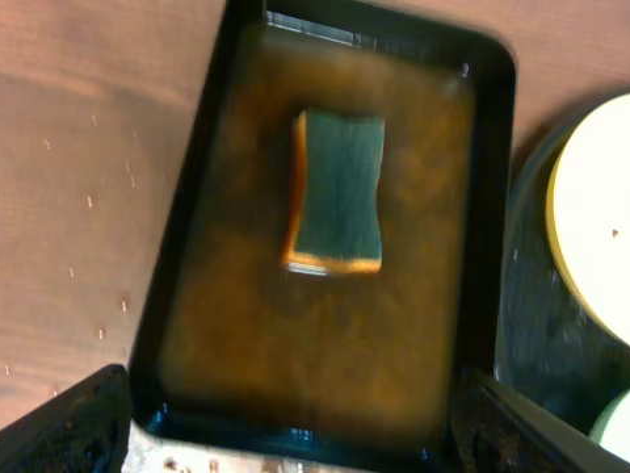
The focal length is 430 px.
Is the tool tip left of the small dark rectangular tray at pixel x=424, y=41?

Yes.

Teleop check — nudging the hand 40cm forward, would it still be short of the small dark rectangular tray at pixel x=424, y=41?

No.

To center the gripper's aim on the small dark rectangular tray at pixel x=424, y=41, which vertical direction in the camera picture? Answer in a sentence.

It has to go up to point at the small dark rectangular tray at pixel x=424, y=41.

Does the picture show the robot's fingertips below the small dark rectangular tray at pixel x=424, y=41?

Yes.

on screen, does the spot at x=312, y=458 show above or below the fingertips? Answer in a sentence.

The spot at x=312, y=458 appears below the fingertips in the image.

